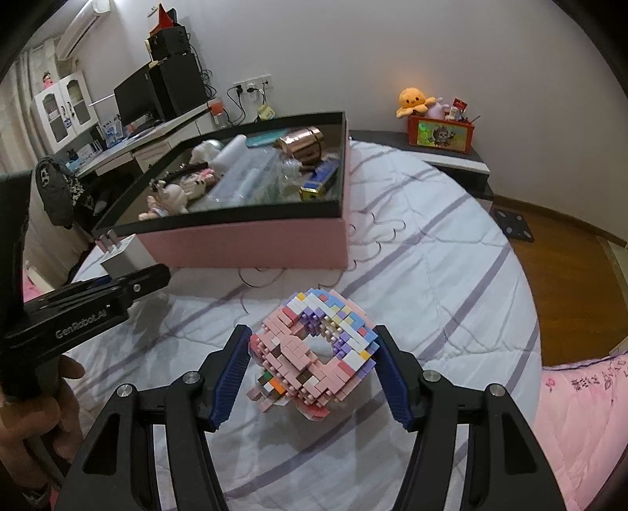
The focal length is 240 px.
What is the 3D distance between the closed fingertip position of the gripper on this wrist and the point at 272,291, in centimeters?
5.8

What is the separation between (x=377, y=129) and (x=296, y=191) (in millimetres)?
1206

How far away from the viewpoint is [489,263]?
155 millimetres

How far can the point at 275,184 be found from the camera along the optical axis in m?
0.217

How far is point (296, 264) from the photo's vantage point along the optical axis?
0.600 ft

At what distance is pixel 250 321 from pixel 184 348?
0.184ft

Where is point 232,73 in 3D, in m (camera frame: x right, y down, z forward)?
(-0.451, -1.152, 1.020)

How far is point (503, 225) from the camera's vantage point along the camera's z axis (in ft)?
3.538

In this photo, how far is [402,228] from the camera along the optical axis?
19.3 cm

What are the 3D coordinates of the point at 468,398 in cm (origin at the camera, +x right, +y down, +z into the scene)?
(5.7, 4.6, 6.3)

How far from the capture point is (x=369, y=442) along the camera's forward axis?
0.324 feet

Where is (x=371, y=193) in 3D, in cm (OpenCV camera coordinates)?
(6.3, -7.6, 23.0)

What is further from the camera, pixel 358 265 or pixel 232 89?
pixel 232 89

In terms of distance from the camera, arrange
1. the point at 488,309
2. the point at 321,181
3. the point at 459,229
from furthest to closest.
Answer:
the point at 321,181 > the point at 459,229 > the point at 488,309

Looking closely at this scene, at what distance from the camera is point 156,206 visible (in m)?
0.225

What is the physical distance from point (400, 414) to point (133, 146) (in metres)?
1.480

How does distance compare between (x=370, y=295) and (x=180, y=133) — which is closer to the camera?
(x=370, y=295)

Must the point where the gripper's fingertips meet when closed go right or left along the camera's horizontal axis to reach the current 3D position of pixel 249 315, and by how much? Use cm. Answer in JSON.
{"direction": "left", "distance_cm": 4.3}

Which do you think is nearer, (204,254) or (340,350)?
(340,350)

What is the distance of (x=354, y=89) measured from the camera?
0.998 m

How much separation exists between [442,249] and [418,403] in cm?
14.2

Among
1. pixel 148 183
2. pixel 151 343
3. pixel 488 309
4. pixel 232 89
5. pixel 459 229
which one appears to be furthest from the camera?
pixel 232 89

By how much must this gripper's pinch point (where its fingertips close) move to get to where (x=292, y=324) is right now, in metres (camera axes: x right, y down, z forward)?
(-0.008, -0.012, -0.024)

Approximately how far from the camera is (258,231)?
16.2cm

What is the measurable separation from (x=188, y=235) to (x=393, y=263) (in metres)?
0.159

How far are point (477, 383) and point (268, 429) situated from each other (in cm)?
12.3

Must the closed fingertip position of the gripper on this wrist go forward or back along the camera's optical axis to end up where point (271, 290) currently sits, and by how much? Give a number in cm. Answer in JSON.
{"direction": "forward", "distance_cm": 4.7}
